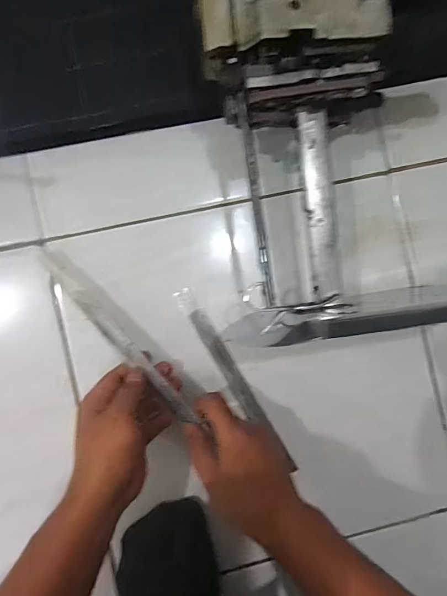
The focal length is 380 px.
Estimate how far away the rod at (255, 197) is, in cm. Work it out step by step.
Endpoints: (240, 92), (272, 307)
True size ≈ 18.8 cm
Size in the image = √((272 − 240)² + (307 − 92)²) = 217 px
Distance from the camera = focal length × true size ÷ size in the image = 380 × 18.8 ÷ 217 = 32.9 cm
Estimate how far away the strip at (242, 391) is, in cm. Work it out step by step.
Endpoints: (180, 290), (290, 471)
True size ≈ 24.0 cm
Size in the image = √((290 − 180)² + (471 − 290)²) = 212 px
Distance from the camera = focal length × true size ÷ size in the image = 380 × 24.0 ÷ 212 = 43.0 cm
